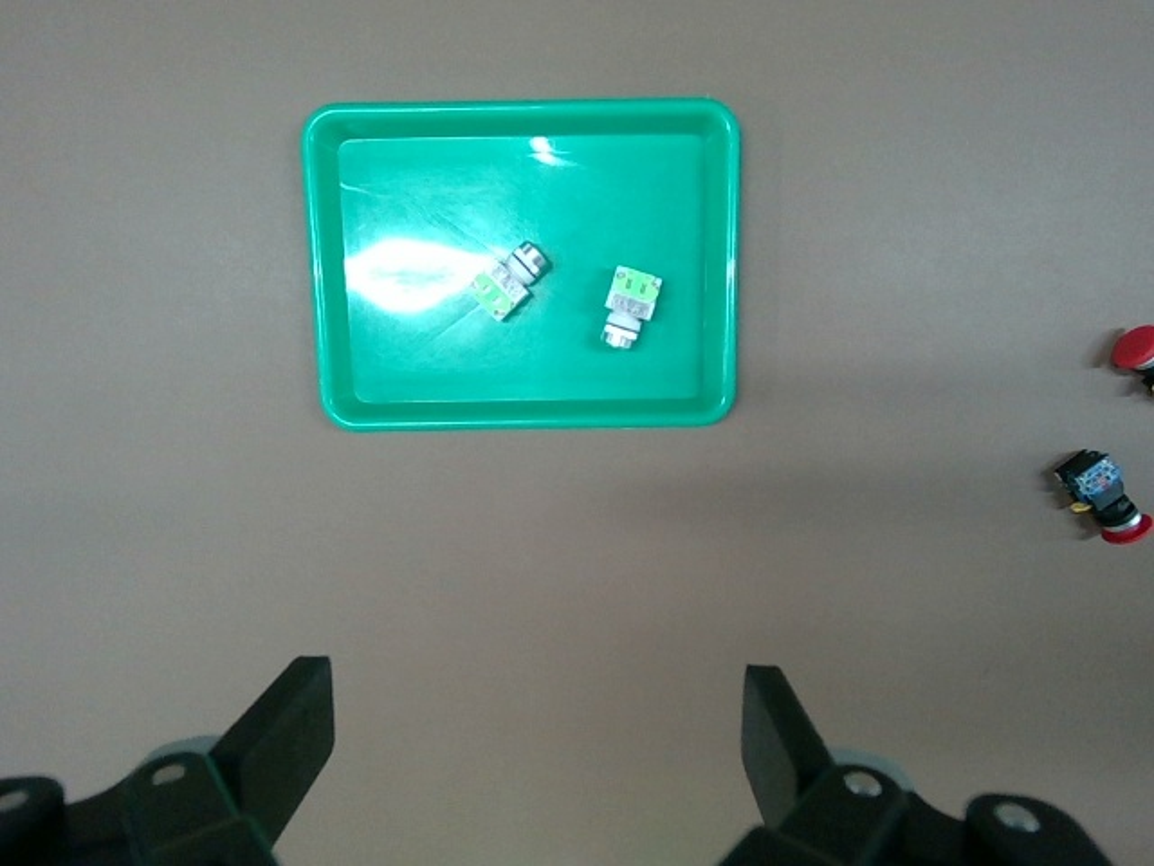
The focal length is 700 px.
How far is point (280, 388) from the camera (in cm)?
58.9
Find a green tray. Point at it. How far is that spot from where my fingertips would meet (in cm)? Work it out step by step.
Where the fingertips would meet: pixel (538, 705), depth ~ 16.4 cm
Green tray: pixel (422, 193), depth ~ 56.2 cm
Forward = object depth - fingertip depth = 56.2 - 16.4 = 39.8 cm
Right of the fingertips ~ -11.9 cm
Down from the fingertips ~ -26.1 cm
Total distance = sqrt(forward**2 + right**2 + down**2) = sqrt(39.8**2 + (-11.9)**2 + (-26.1)**2) = 49.1 cm
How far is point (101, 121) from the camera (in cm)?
55.0
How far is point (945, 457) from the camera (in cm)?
60.6
